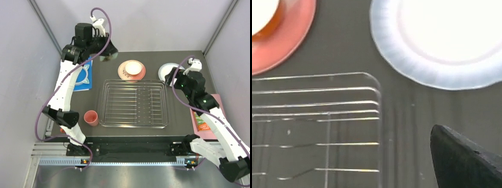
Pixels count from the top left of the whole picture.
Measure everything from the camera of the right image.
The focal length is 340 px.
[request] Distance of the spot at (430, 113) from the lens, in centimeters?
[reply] 41.7 cm.
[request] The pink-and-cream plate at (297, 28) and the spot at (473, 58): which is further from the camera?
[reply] The pink-and-cream plate at (297, 28).
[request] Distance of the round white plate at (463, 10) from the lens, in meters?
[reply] 0.430 m.
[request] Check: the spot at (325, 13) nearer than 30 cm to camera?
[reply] No.
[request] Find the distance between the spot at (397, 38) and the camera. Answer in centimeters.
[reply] 41.8 cm.
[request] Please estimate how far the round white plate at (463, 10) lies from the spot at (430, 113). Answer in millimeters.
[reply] 135 mm.
